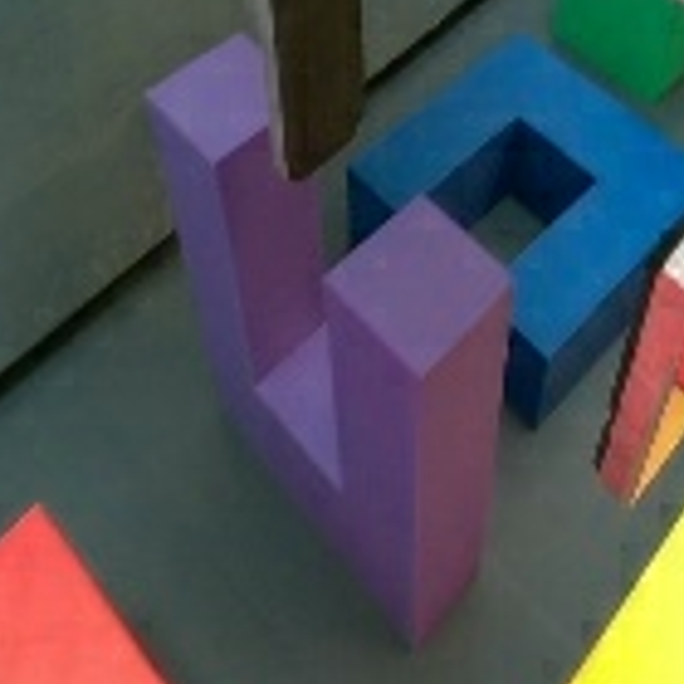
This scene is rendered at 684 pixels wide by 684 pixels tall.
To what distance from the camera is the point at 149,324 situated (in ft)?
0.989

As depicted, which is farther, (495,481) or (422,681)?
(495,481)

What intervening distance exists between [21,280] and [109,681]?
15.0 centimetres

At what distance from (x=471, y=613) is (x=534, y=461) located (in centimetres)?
5.0

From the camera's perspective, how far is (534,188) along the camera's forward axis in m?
0.314

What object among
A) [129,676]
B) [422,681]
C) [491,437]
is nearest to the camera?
[129,676]

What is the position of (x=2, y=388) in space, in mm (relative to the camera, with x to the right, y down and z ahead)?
(-123, 13, 290)

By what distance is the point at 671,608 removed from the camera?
19.0 centimetres

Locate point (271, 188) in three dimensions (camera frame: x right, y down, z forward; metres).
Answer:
(-0.018, -0.030, 0.207)

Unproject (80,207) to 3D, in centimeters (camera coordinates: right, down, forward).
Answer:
(-9.7, -3.7, 29.8)

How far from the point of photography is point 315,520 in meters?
0.249

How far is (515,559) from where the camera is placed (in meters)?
0.241

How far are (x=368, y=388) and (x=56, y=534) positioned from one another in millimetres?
84

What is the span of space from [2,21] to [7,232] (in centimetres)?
5.5

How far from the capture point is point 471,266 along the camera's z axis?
0.552 feet

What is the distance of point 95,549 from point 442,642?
11.5 cm

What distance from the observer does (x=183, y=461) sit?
0.268m

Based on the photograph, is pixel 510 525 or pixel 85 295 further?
pixel 85 295

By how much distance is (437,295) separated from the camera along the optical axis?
0.539ft

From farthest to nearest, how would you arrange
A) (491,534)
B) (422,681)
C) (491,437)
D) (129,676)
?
(491,534) > (422,681) > (491,437) > (129,676)

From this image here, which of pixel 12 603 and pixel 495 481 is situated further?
pixel 495 481

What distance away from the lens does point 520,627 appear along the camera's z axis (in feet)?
0.752

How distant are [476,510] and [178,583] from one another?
9.8cm
